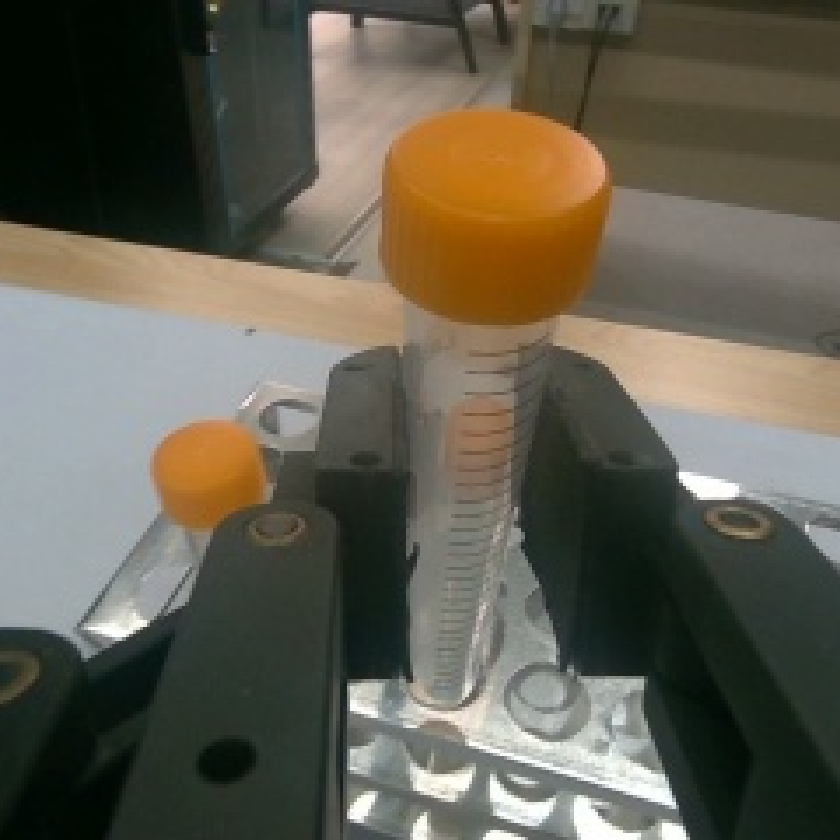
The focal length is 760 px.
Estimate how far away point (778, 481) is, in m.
0.33
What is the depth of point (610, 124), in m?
1.37
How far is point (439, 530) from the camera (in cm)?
9.0
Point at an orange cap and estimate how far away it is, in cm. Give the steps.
Position in the image: (495, 176)
Endpoints: (383, 217), (603, 217)
Span in pixels = 603 − 383 = 220 px
Actual span ≈ 1.8 cm
Distance = focal length × actual span ÷ span in pixels = 760 × 1.8 ÷ 220 = 6.2 cm
